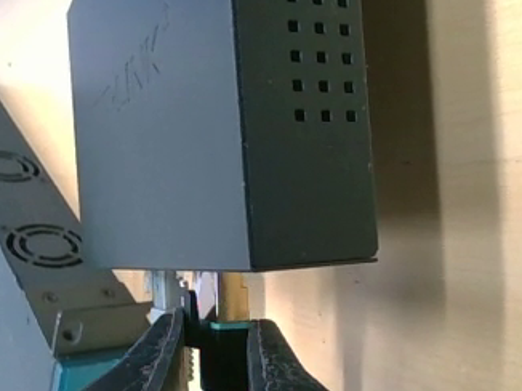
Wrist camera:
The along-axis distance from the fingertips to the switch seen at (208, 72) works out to 0.019m.
